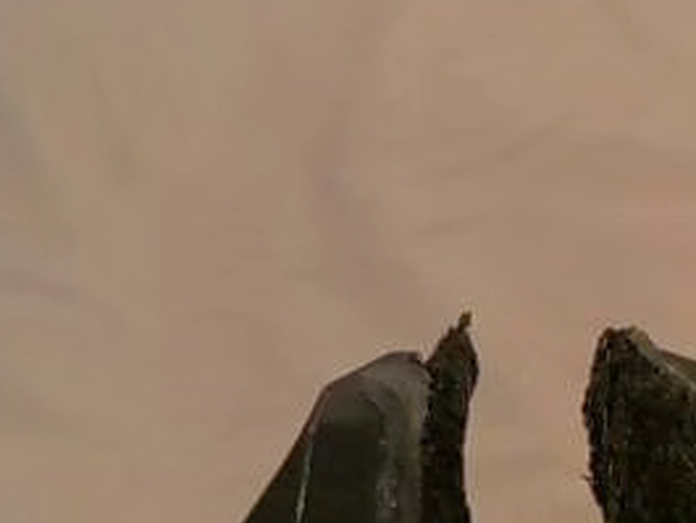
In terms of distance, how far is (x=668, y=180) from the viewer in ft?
1.516

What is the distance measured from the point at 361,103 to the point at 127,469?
0.682 ft

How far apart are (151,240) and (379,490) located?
0.400 metres

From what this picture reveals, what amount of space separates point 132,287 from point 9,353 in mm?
55

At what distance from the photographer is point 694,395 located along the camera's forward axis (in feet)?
0.266

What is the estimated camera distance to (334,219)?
1.517 ft

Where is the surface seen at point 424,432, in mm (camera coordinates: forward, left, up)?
(79, -6, -13)

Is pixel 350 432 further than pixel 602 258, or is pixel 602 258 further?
pixel 602 258

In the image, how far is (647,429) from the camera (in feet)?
0.287

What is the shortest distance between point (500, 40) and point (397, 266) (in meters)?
0.152

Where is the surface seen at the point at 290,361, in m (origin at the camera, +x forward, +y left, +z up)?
(0.418, 0.022, -0.040)

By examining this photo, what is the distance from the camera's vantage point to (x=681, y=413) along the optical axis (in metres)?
0.080

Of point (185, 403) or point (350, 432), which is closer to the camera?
point (350, 432)

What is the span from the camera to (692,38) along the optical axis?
520mm

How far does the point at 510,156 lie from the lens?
47.8cm

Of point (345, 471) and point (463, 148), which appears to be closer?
point (345, 471)

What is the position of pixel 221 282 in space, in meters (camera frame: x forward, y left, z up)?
(0.446, 0.052, -0.009)

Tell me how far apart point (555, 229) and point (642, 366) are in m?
0.363

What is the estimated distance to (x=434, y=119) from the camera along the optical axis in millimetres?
496

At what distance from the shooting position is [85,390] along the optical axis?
1.372 ft

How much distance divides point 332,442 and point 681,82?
0.463 metres
